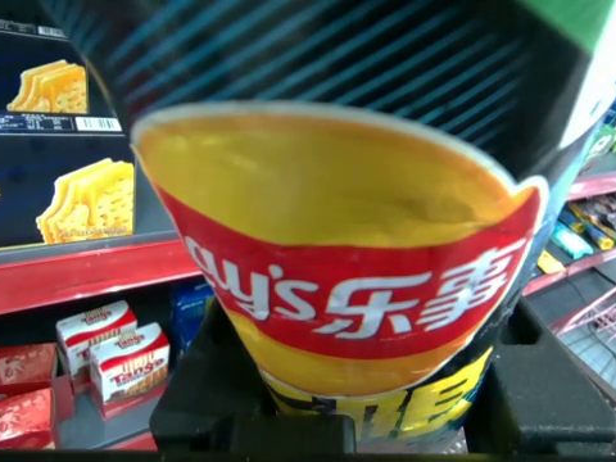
**Pixel [57, 279] is how far from the camera?**
354mm

**Please identify which of pixel [16, 368] and pixel [175, 334] is nearest the camera.**
pixel [16, 368]

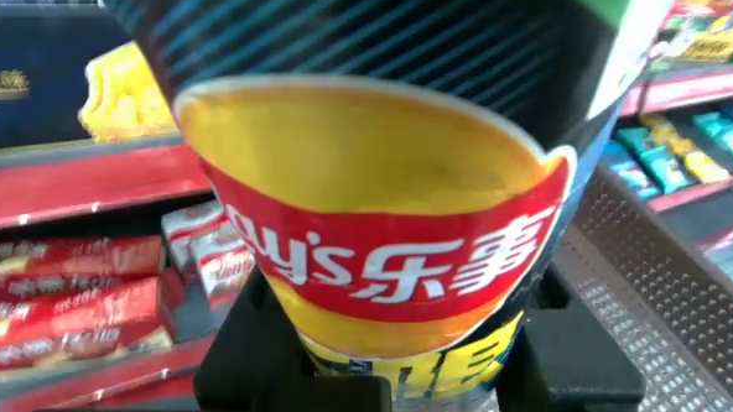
**The chip can at [381, 224] is how far from the camera?**
46mm

**Please identify which of pixel [722, 327] and pixel [422, 188] is nearest the camera.**
pixel [422, 188]

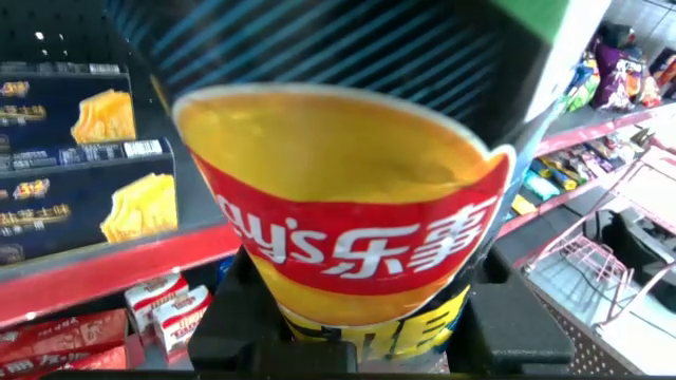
**The held can at [350, 211] is how far from the camera?**
46mm

**Please identify which of pixel [618, 139] and pixel [622, 20] is nearest the camera.**
pixel [622, 20]

